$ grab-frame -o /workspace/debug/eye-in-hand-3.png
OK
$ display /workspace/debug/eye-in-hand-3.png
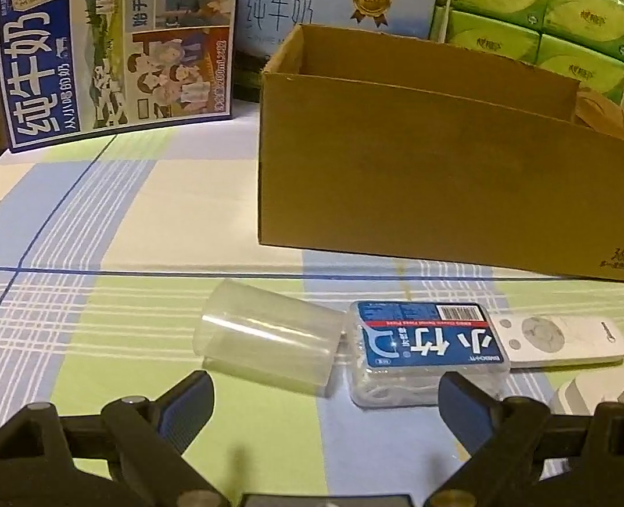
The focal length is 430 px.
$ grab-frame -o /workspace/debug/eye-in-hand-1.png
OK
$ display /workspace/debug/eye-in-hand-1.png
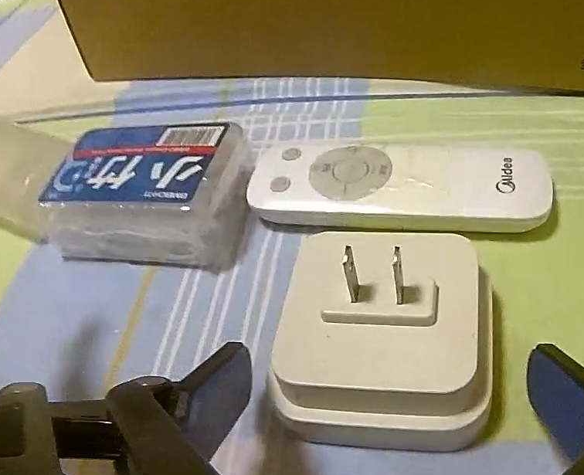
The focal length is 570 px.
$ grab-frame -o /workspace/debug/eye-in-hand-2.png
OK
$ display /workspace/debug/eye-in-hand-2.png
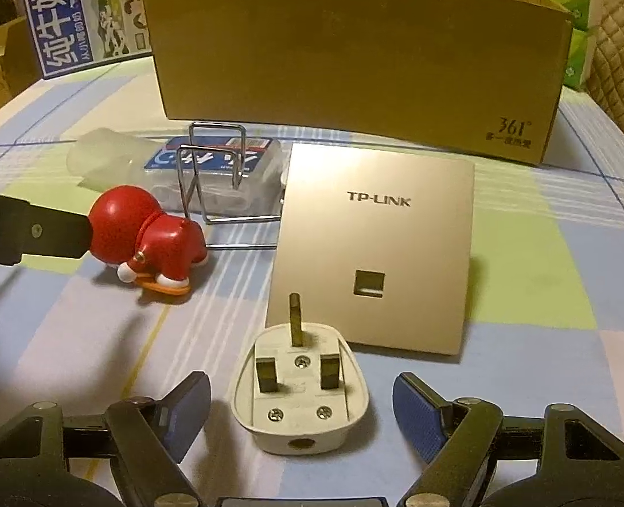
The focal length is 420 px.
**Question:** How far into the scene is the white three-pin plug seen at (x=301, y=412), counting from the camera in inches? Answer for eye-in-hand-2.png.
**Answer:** 4.9

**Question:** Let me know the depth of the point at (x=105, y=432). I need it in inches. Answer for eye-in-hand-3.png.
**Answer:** 3.3

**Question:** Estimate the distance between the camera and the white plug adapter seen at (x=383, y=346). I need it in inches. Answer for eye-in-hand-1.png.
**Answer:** 5.0

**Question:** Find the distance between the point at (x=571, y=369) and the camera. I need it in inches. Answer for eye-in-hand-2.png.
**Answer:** 6.6

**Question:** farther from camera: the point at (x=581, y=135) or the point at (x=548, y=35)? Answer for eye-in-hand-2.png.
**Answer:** point at (x=581, y=135)

